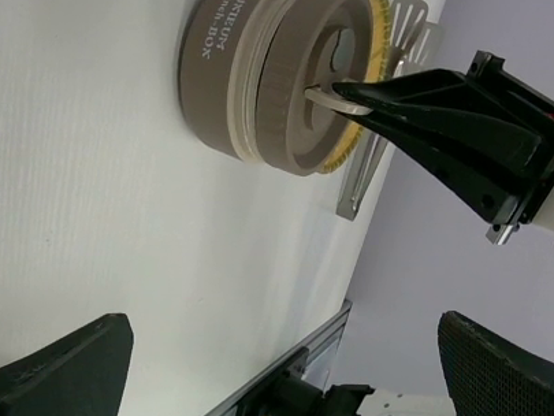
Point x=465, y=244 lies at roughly 884 mm from the camera.
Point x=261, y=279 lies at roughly 554 mm from the camera.
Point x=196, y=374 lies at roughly 495 mm from the camera.
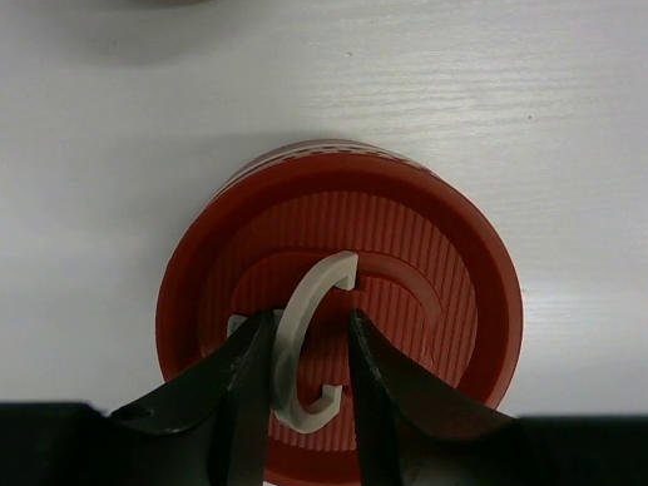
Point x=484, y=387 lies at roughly 160 mm from the camera.
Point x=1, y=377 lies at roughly 216 mm from the camera.
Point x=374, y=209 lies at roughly 146 mm from the camera.
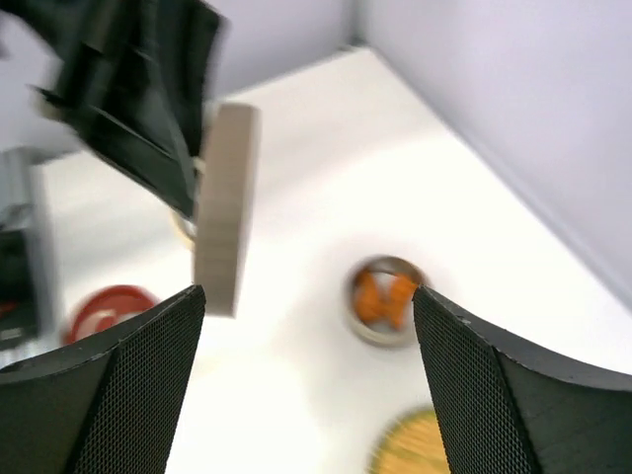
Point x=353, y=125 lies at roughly 714 mm from the camera.
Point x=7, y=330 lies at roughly 530 mm from the camera.
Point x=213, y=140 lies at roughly 165 mm from the camera.
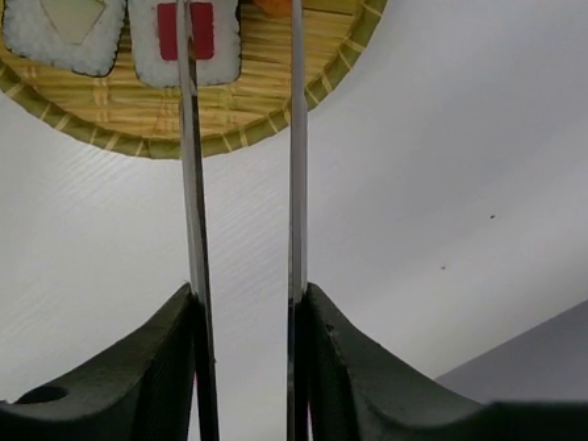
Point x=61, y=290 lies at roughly 290 mm from the camera.
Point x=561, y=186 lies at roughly 305 mm from the camera.
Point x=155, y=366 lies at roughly 86 mm from the camera.
